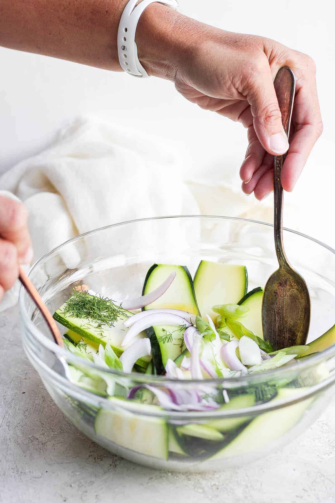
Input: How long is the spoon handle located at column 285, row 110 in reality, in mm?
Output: Approx. 143 millimeters
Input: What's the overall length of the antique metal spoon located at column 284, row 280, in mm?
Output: Approx. 199 millimeters
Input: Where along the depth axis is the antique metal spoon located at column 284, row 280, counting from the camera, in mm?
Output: Approx. 498 millimeters
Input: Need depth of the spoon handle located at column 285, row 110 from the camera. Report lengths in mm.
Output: Approx. 498 millimeters
